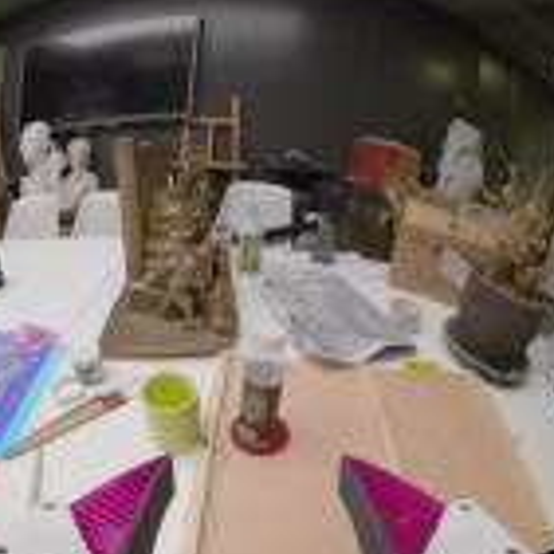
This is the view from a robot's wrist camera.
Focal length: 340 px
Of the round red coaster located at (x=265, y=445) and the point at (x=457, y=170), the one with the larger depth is the point at (x=457, y=170).
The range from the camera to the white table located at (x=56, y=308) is 0.718 m.
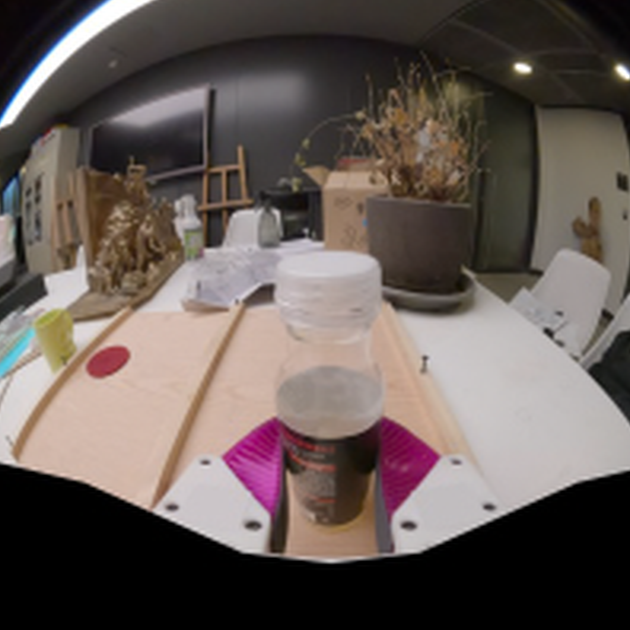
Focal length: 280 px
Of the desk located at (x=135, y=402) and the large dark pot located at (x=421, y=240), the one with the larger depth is the large dark pot.
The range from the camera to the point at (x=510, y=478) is 0.171 m.
